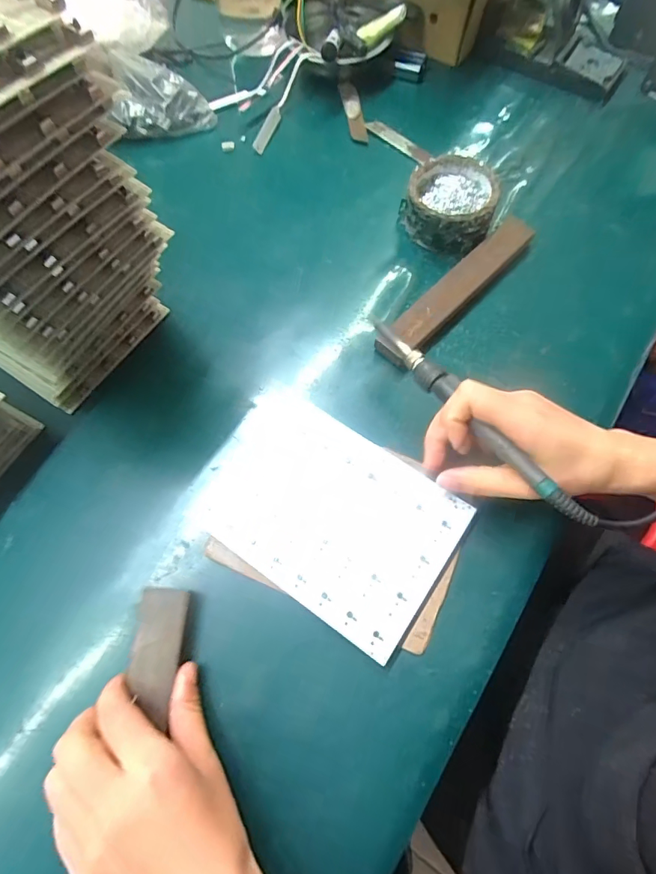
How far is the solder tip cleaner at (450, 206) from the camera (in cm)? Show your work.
Edge pixels: (468, 157), (439, 253)
True size ≈ 9.8 cm
Size in the image = √((468 − 439)² + (253 − 157)²) = 100 px
Focal length ≈ 450 px
Depth = focal length × true size / size in the image = 450 × 9.8 / 100 = 44.1 cm
